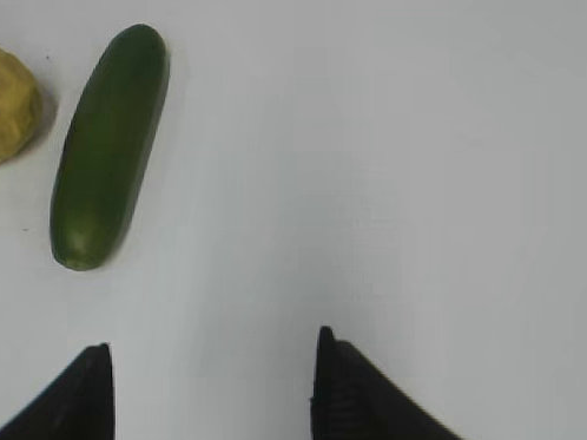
Operator: How much farther forward along the tool axis is the cucumber than the fingertips, in centimeters? No need to be exact.
Robot: Counting only the direction the gripper points, the cucumber is ahead of the jaw tips by 27 centimeters.
Operator: Align with the cucumber: left or right?
Robot: Horizontally, the cucumber is offset from the gripper to the left.
